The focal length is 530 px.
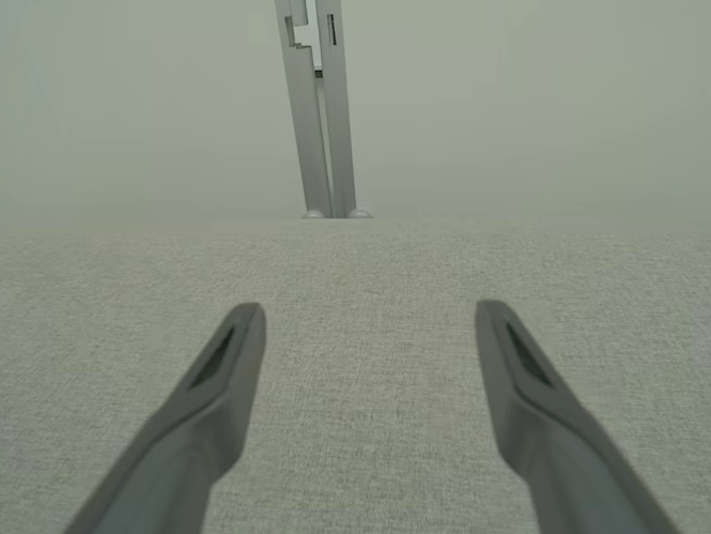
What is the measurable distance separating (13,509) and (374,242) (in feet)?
0.934

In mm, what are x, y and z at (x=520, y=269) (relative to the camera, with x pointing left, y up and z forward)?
(-112, -2, 362)

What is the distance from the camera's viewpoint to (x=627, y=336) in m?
0.292

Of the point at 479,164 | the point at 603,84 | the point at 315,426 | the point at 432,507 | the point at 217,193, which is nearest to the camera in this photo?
the point at 432,507

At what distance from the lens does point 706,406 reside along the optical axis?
0.246 meters

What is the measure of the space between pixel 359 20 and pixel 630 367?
0.538 metres

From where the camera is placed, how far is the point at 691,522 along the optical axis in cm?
19.9

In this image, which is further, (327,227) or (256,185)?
(256,185)

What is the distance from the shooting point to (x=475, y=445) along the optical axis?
0.767 ft

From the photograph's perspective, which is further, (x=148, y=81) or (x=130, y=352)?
(x=148, y=81)

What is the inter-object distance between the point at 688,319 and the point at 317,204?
555 millimetres

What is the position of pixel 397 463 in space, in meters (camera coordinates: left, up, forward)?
(-0.018, -0.086, 0.228)

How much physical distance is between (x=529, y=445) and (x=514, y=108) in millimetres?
664

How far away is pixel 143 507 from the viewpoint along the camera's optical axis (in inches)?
2.57

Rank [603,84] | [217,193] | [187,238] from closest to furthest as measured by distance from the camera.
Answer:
[187,238], [603,84], [217,193]

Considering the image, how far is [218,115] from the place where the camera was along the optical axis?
0.736 metres

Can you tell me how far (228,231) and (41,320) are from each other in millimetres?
161

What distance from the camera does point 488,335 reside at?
9.9 cm

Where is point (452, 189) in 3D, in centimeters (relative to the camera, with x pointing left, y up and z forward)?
(-13.7, 10.8, 74.7)

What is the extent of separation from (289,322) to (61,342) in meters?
0.141

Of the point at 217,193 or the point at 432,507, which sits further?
the point at 217,193

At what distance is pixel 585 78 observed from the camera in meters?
0.649

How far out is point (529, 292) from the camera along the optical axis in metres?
0.333
